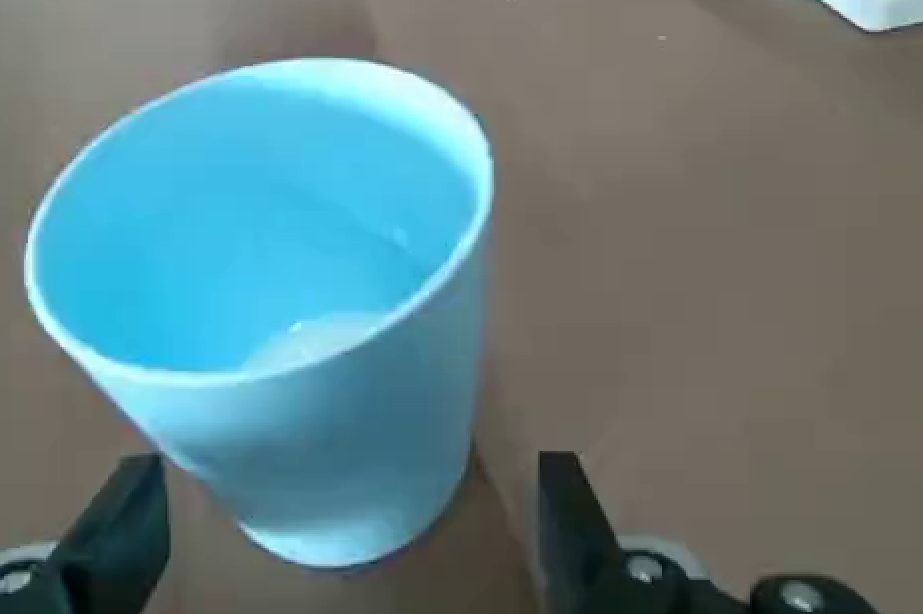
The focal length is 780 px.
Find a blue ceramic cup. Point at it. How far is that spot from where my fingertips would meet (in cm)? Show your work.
Where the fingertips would meet: at (357, 470), depth ≈ 15.6 cm
Blue ceramic cup: at (257, 259), depth ≈ 17.7 cm
Forward = object depth − fingertip depth = 17.7 − 15.6 = 2.1 cm
Right of the fingertips ≈ -2.4 cm
Down from the fingertips ≈ -4.1 cm
Total distance = √(forward² + right² + down²) = √(2.1² + (-2.4)² + (-4.1)²) = 5.2 cm
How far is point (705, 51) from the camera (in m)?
0.283
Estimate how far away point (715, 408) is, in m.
0.177
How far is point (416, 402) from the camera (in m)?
0.127
